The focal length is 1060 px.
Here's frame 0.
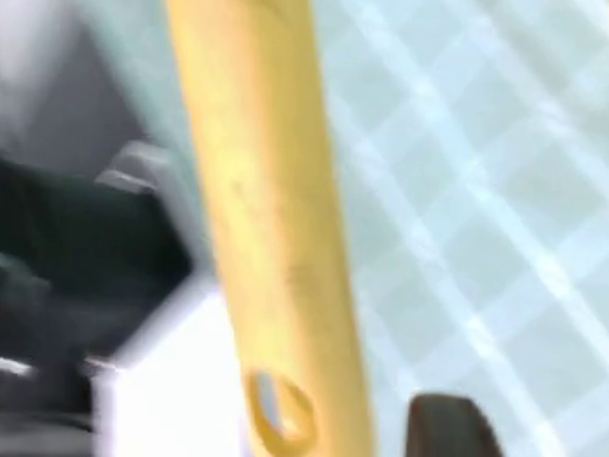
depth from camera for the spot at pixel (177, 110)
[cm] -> 57.2
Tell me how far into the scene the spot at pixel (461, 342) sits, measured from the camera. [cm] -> 44.6
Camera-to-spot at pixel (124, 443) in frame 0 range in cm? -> 56.0
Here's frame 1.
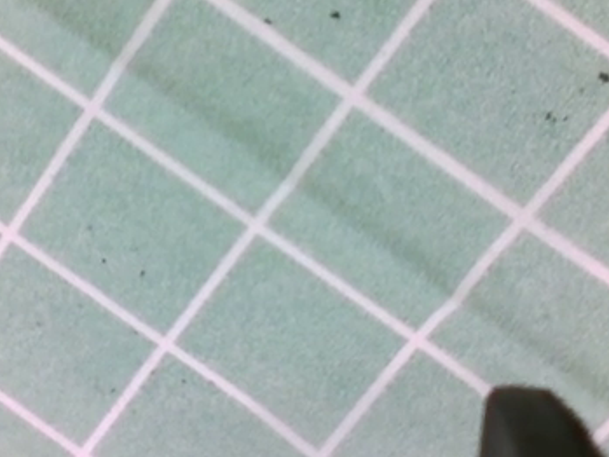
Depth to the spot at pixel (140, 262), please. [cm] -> 25.8
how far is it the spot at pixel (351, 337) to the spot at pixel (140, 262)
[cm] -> 5.5
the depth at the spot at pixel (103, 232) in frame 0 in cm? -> 50.0
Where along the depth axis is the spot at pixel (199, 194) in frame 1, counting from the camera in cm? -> 25.1
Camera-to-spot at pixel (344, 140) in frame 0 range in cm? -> 50.7
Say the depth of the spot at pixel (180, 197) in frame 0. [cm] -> 55.4
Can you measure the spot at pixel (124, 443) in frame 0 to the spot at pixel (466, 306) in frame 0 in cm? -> 21.3
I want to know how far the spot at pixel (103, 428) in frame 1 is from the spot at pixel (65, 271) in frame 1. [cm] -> 4.4
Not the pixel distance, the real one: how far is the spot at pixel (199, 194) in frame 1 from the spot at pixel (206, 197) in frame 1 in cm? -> 0.2
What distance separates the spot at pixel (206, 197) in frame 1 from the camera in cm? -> 25.1
